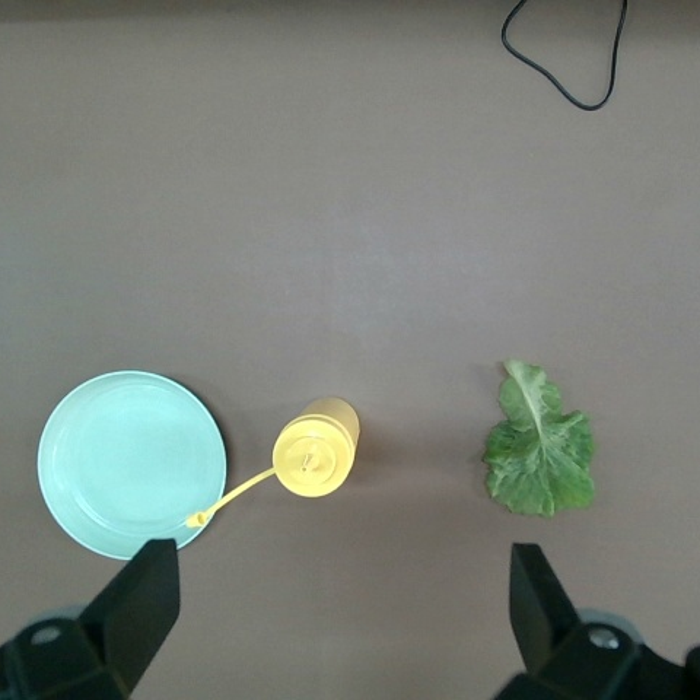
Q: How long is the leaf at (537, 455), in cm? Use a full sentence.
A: Based on the photo, the length of the leaf at (537, 455) is estimated at 15.6 centimetres.
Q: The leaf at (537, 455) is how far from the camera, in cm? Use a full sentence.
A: The camera is separated from the leaf at (537, 455) by 58.5 centimetres.
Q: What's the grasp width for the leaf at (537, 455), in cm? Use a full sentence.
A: Measured across, the leaf at (537, 455) comes to 10.9 centimetres.
